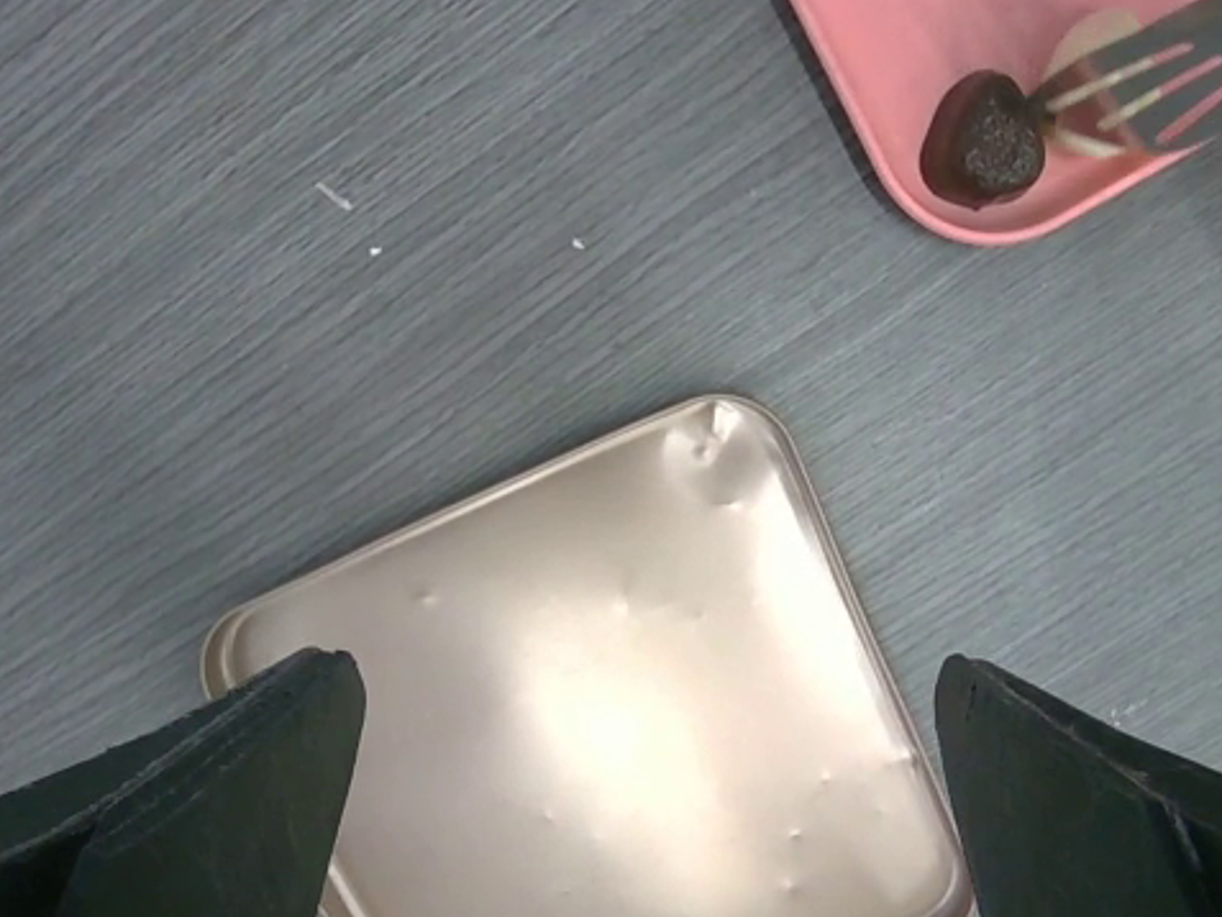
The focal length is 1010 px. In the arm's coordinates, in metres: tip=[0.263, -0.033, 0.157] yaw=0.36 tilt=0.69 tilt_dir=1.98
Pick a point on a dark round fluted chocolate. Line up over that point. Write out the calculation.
Dark round fluted chocolate: at (982, 149)
Going straight down, the gripper lands at: (667, 522)
Error right in the picture: about 0.078 m
Error up in the picture: about 0.098 m
Picture right, in the arm's axes = (cos(yaw), sin(yaw)) = (cos(0.36), sin(0.36)) = (0.936, 0.352)
Picture up, in the arm's axes = (-sin(yaw), cos(yaw)) = (-0.352, 0.936)
Move = error right * picture right + error up * picture up = 0.078 * (0.936, 0.352) + 0.098 * (-0.352, 0.936) = (0.039, 0.119) m
Target = tip + move = (0.263, -0.033) + (0.039, 0.119) = (0.302, 0.086) m
Length of the move = sqrt(0.039^2 + 0.119^2) = 0.125 m
Lined up to begin with (within 0.02 m)? 0.125 >= 0.02, so no
